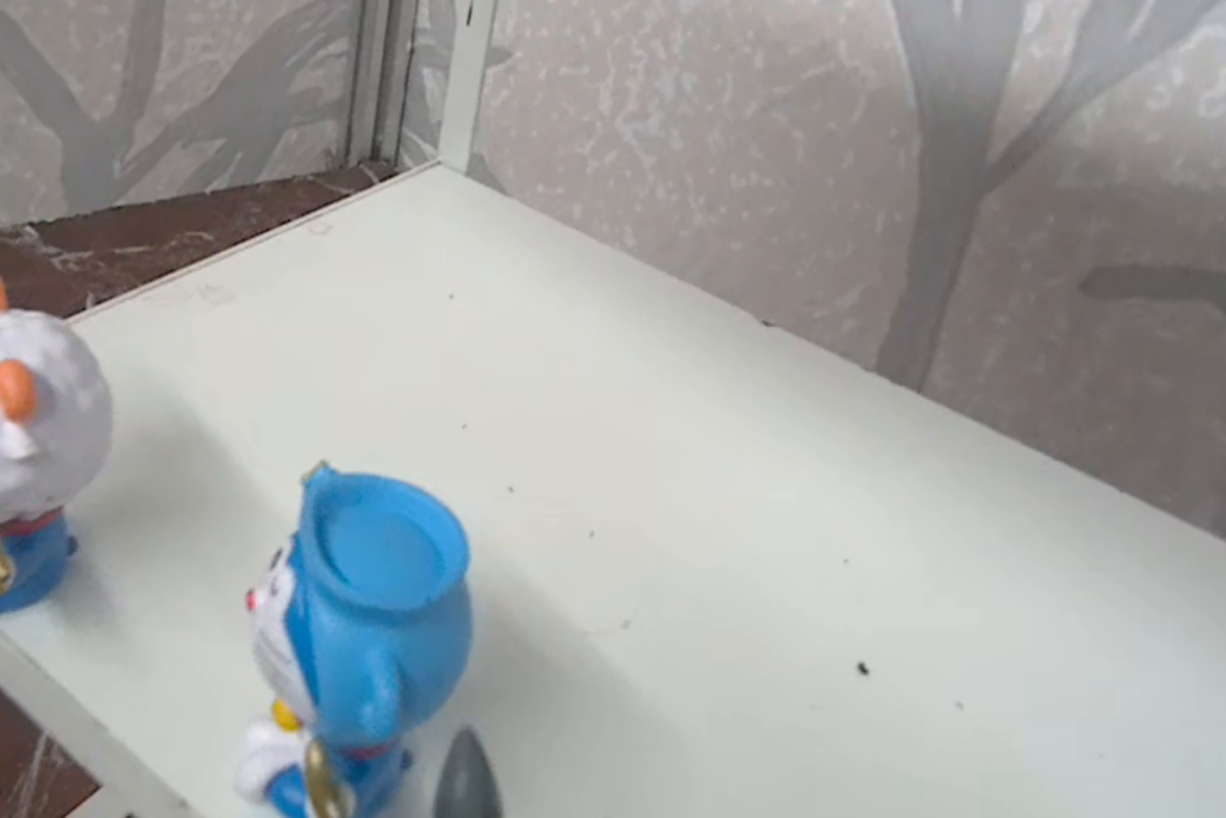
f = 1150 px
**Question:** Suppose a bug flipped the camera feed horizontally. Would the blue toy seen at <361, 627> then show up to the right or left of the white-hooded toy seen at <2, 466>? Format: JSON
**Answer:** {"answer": "left"}

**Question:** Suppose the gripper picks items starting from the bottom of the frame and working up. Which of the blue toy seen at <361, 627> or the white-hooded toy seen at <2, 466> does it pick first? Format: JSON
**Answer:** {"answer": "the blue toy"}

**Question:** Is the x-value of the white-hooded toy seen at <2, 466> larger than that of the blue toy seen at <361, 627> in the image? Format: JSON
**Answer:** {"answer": "no"}

